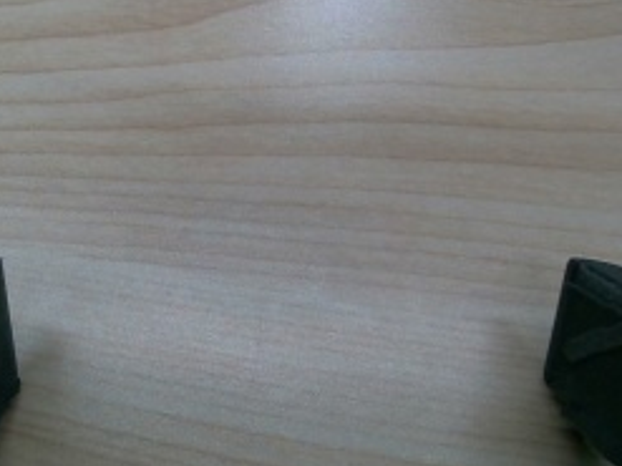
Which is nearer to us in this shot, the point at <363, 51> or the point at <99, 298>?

the point at <99, 298>

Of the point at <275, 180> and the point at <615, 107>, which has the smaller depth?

the point at <275, 180>

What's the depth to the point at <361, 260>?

approx. 4.3 in

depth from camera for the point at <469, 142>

approx. 5.0 in

